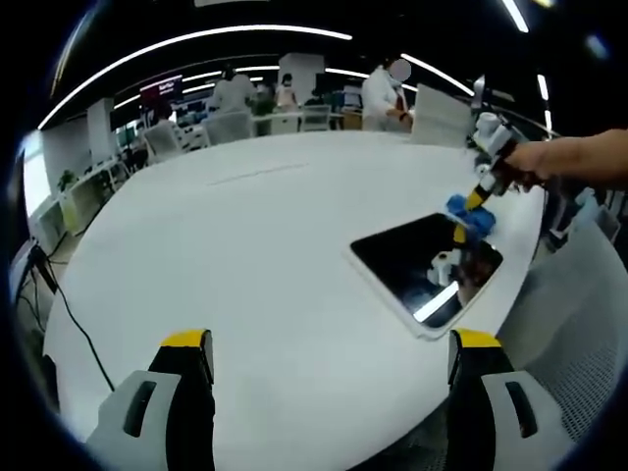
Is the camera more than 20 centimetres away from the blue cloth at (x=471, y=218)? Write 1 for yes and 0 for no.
1

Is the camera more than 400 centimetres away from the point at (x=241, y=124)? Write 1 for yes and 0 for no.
0

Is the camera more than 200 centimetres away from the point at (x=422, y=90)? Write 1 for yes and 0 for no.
0

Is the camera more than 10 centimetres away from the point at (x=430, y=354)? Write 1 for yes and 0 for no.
1

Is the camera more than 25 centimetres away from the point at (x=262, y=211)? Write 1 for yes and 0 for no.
1

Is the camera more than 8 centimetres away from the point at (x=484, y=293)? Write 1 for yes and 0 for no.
1

